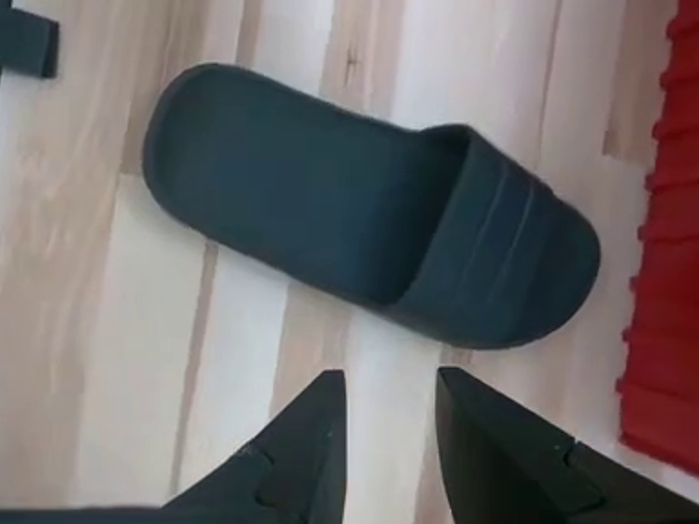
I need the actual distance from the surface at (608, 515) to the surface at (20, 293), not the on-screen one.
=> approximately 10.5 inches
How far back from the lens is the surface at (113, 322)?
=> approximately 10.7 inches
Which is at less depth: the surface at (20, 293) or the surface at (608, 515)?
=> the surface at (608, 515)
